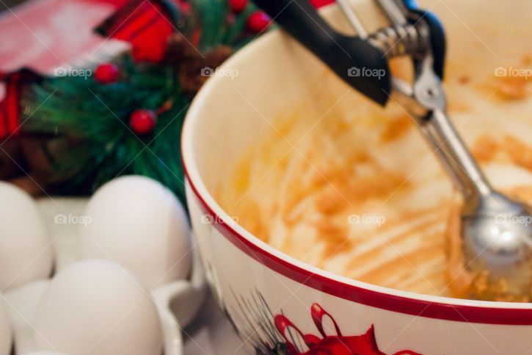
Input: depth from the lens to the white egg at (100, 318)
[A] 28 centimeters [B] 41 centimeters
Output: [B] 41 centimeters
